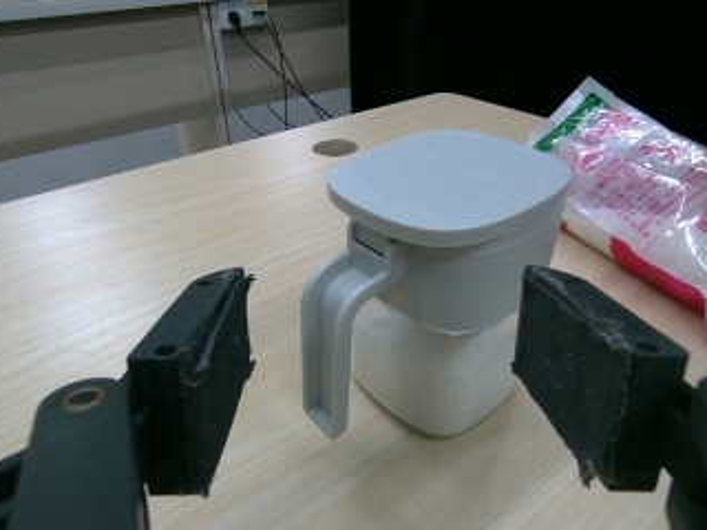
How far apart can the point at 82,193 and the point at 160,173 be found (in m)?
0.072

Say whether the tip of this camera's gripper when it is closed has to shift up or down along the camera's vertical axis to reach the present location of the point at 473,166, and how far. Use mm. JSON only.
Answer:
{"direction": "up", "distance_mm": 46}

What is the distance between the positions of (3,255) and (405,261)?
1.114ft

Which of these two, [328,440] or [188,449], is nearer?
[188,449]

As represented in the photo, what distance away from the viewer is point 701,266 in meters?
0.269

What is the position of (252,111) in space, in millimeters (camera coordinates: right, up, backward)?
(-367, 561, -1745)

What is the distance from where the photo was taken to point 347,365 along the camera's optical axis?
0.574 ft

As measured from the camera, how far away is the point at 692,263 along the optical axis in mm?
272

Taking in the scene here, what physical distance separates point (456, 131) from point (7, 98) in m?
1.644

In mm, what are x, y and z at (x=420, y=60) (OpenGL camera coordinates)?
(189, 574, -1346)

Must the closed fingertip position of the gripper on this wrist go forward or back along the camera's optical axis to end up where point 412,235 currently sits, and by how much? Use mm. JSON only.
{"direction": "forward", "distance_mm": 37}

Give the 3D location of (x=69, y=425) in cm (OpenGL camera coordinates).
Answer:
(-3.6, -2.0, -6.0)

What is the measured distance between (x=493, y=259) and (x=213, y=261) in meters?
0.233

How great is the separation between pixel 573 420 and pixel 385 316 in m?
0.119

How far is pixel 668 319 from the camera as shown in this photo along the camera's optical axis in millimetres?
279

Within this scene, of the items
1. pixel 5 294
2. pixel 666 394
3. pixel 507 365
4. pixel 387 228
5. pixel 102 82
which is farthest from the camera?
pixel 102 82

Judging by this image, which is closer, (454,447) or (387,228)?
(387,228)

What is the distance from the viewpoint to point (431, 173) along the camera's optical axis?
0.599 ft

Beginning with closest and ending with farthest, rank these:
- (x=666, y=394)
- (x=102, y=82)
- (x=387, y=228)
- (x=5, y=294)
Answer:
1. (x=666, y=394)
2. (x=387, y=228)
3. (x=5, y=294)
4. (x=102, y=82)

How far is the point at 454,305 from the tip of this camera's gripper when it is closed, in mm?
64

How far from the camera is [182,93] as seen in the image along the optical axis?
63.81 inches

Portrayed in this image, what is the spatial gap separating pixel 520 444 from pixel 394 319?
0.083 m

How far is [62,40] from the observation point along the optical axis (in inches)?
54.68

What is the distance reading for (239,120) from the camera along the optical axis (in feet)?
5.709

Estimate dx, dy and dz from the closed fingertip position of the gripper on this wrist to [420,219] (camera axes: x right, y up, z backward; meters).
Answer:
(0.013, 0.022, -0.039)

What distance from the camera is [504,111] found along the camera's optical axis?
1.992ft

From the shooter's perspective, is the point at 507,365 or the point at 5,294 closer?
the point at 507,365
